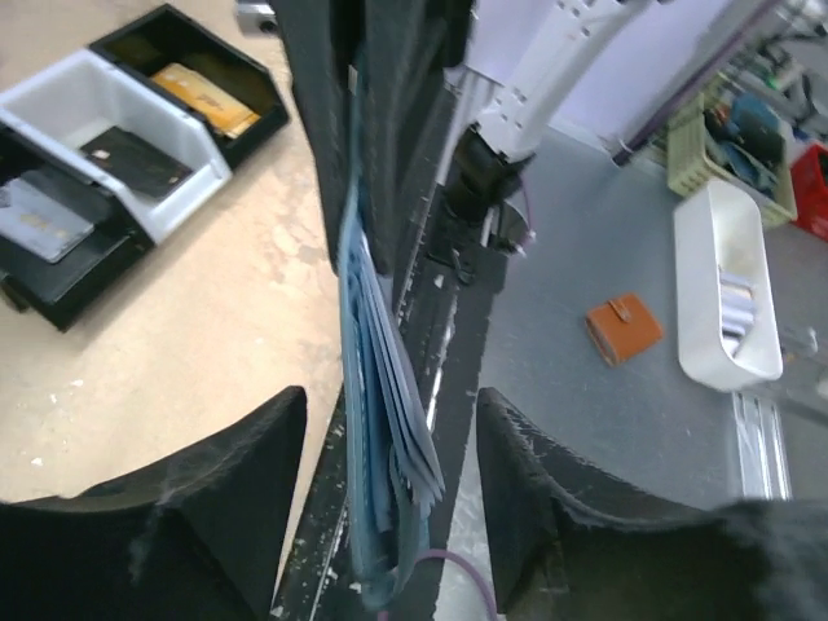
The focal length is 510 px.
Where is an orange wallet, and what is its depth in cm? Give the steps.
Location: (624, 327)
Edge pixels: (609, 301), (637, 353)
Size in pixels = √((637 − 609)² + (353 − 301)²) = 59 px
Actual size ≈ 7.9 cm
Distance = focal length × actual size / size in pixels = 510 × 7.9 / 59 = 68.3 cm
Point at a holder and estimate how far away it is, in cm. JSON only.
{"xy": [373, 349], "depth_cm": 12.4}
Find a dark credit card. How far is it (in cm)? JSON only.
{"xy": [130, 155], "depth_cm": 55.8}
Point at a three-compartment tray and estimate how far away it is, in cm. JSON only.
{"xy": [155, 214], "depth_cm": 50.4}
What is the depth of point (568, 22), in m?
0.438
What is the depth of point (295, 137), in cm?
65.8
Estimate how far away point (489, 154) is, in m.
0.564
